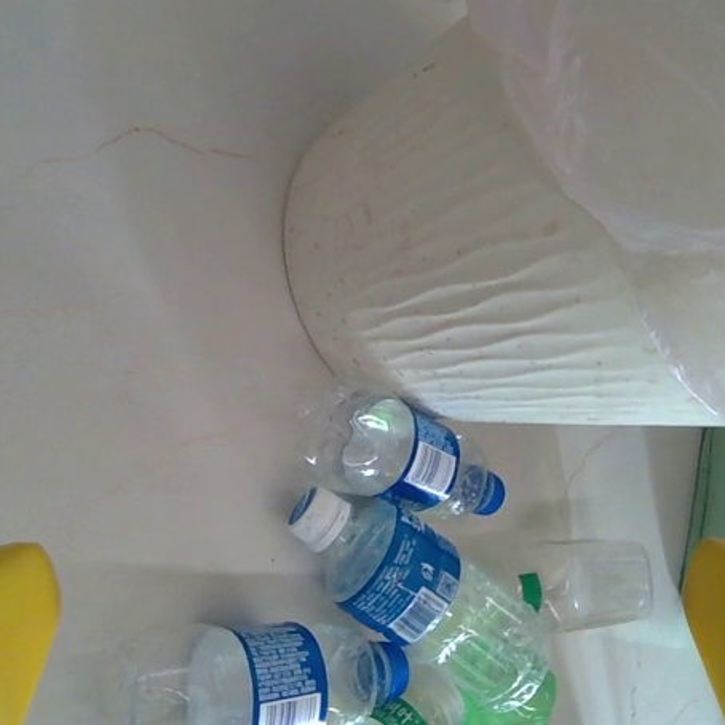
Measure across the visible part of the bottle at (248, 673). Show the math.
Actual size ≈ 14.5 cm
Edge pixels: (128, 673), (408, 673)
Apparent size = 408 - 128 = 280 px
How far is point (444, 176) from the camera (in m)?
0.266
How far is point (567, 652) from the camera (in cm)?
49.7
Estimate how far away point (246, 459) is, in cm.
34.2
